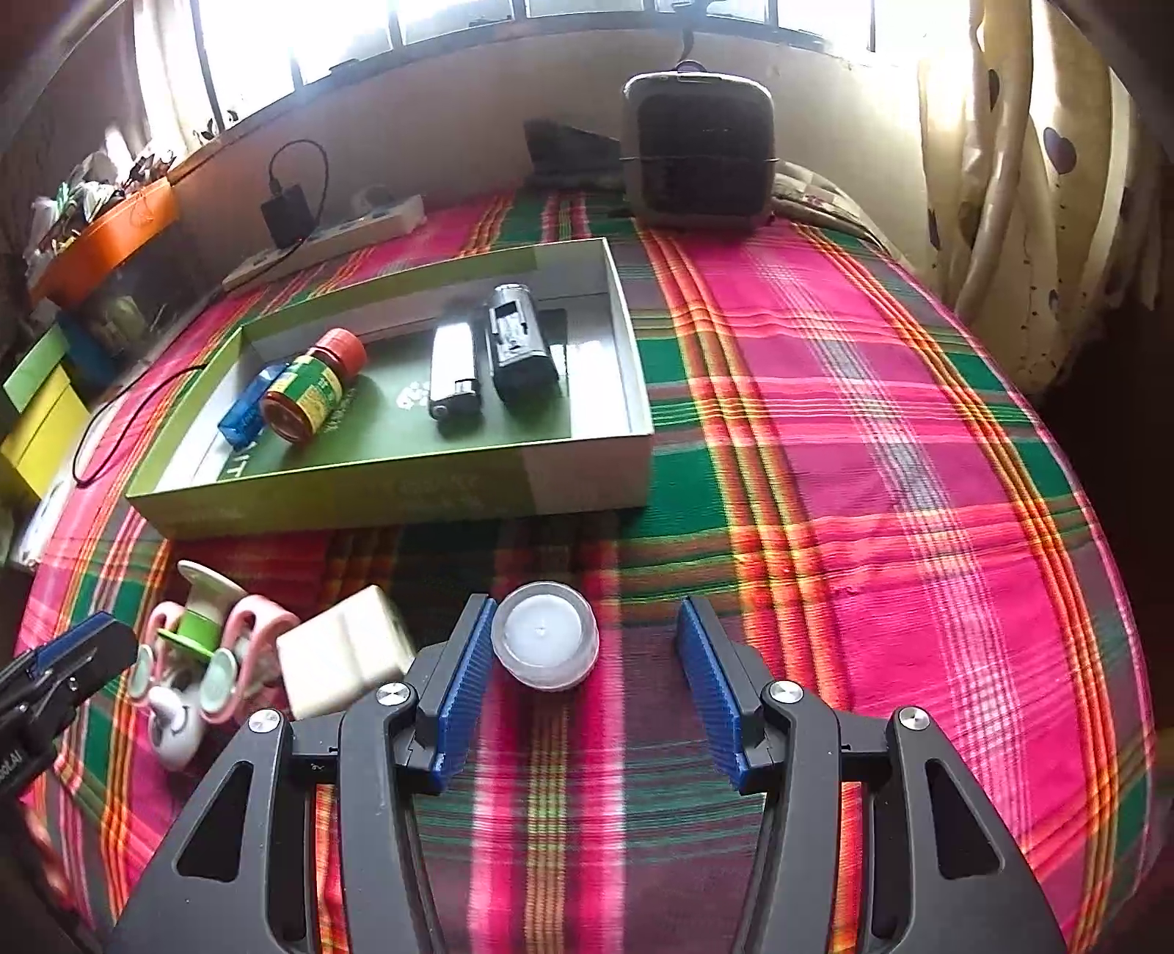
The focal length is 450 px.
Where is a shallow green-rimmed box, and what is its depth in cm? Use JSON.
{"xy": [572, 452], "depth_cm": 12.8}
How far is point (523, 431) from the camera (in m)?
0.177
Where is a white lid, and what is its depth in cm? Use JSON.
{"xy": [544, 634], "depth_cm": 11.1}
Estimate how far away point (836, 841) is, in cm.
4.0
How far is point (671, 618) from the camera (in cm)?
12.7
